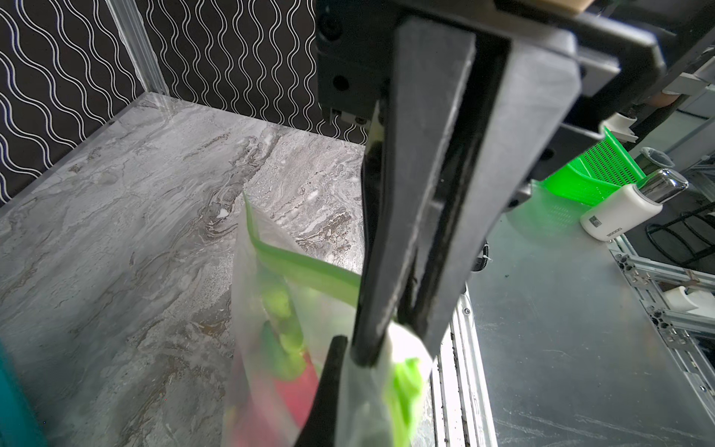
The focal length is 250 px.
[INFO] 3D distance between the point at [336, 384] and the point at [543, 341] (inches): 21
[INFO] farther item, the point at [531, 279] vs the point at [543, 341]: point at [531, 279]
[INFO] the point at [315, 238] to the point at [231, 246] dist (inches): 6
